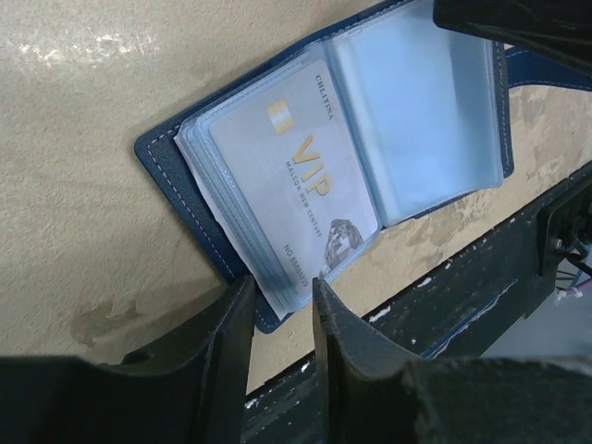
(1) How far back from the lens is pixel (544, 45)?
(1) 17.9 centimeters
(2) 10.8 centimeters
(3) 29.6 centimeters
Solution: 2
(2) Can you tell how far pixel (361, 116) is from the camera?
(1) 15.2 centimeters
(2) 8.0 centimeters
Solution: 1
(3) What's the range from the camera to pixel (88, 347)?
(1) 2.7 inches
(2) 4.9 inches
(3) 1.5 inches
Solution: 2
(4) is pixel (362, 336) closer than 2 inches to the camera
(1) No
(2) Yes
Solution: 1
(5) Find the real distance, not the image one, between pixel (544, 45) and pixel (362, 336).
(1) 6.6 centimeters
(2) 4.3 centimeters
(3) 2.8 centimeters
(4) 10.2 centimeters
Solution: 4
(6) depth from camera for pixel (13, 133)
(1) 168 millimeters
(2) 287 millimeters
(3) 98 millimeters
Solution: 3
